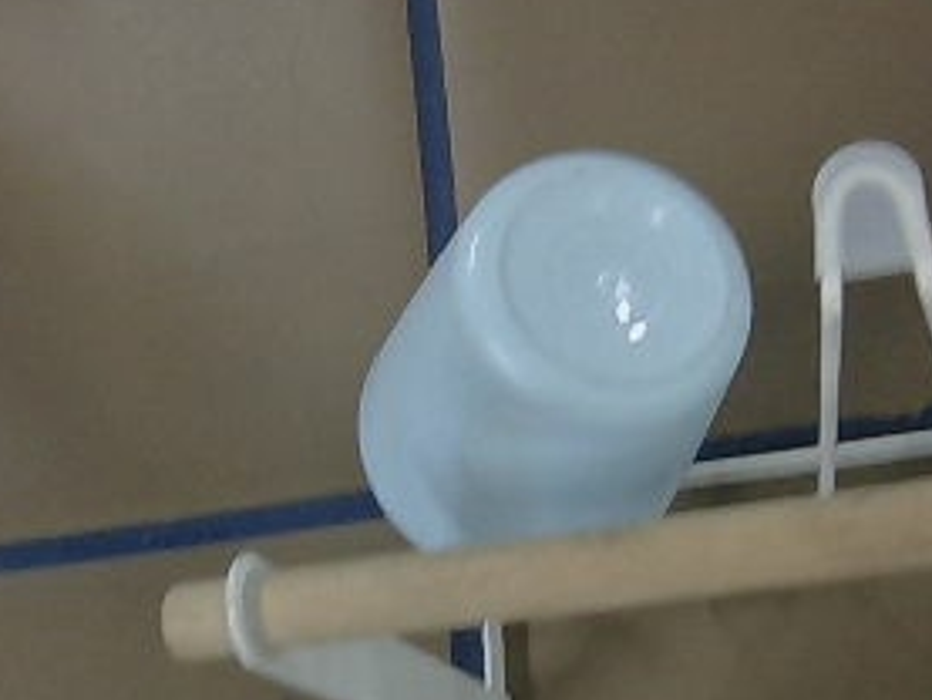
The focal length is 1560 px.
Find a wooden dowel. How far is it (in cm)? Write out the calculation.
Location: (886, 546)
Edges: (873, 489), (884, 576)
Apparent span = sqrt((884 - 873)**2 + (576 - 489)**2) = 88 px
Actual span ~ 1.4 cm
Distance from the camera = focal length * actual span / apparent span = 1560 * 1.4 / 88 = 24.8 cm
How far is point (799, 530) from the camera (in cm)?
24.7
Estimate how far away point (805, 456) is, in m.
0.43
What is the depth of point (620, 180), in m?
0.30
